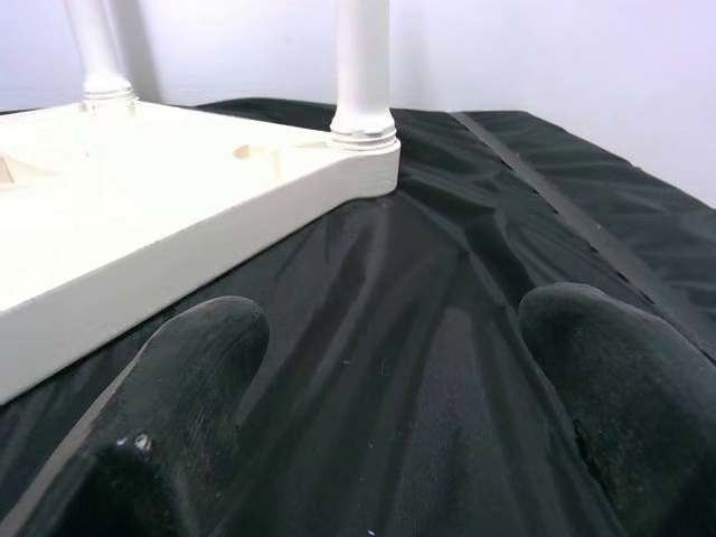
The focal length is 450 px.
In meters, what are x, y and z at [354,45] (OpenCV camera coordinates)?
(-0.003, -0.155, 0.321)

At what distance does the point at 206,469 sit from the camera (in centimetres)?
7.0

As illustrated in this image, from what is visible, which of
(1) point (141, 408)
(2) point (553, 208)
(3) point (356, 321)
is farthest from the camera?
(2) point (553, 208)

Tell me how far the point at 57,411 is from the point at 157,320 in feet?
0.200

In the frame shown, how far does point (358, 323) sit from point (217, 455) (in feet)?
0.464

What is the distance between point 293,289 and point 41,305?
111mm

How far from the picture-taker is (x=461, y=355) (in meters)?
0.195

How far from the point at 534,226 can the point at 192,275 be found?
0.678 ft

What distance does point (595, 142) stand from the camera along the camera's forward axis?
52.8 cm

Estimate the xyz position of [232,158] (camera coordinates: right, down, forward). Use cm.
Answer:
(-10.7, -8.8, 38.0)

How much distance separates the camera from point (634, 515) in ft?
0.229

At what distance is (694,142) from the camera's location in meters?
0.527

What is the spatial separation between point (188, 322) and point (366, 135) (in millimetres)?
277

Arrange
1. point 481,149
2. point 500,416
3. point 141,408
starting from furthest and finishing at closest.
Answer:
point 481,149
point 500,416
point 141,408

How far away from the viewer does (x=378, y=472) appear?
0.488 feet

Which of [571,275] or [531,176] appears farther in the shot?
[531,176]

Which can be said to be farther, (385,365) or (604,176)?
(604,176)

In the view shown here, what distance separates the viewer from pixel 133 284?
0.214 metres

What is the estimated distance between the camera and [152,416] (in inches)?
2.41

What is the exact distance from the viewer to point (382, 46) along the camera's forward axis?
1.071 ft

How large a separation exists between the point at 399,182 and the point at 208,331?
11.77 inches

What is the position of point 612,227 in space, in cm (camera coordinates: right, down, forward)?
(16.3, -2.2, 28.7)

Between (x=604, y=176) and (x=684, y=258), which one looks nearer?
(x=684, y=258)
